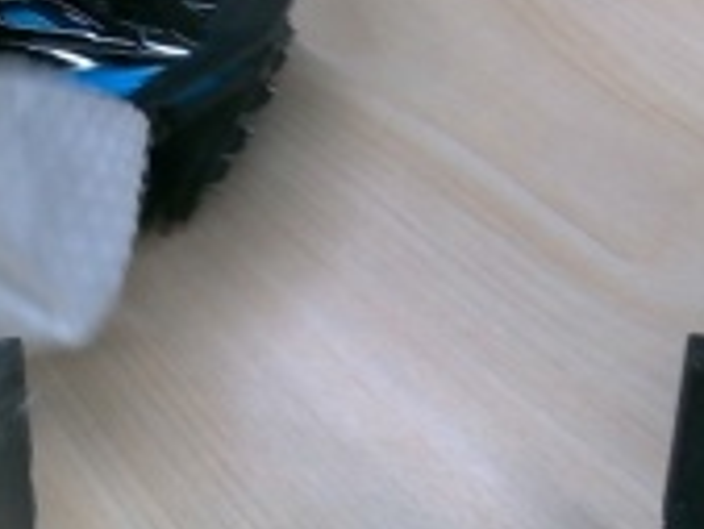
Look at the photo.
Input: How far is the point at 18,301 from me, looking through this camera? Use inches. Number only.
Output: 5.0
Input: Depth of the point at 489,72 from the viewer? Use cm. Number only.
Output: 18.4
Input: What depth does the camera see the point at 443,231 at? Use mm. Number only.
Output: 162
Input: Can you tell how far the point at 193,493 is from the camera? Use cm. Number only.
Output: 13.8
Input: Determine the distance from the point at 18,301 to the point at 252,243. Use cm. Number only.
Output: 4.9
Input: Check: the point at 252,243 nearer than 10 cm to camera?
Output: nope
